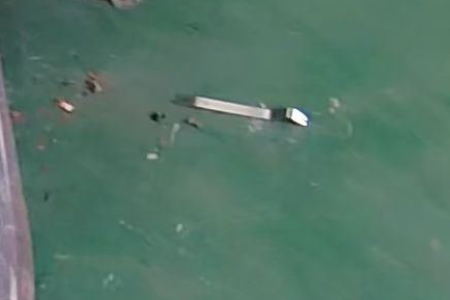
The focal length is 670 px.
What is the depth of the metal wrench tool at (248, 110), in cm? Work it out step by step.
Opposite edges: (174, 99), (308, 118)
Actual size across the line of sight ≈ 24.0 cm
Apparent size = √((308 - 174)² + (118 - 99)²) = 135 px
Distance from the camera = focal length · actual size / apparent size = 670 · 24.0 / 135 = 119.1 cm
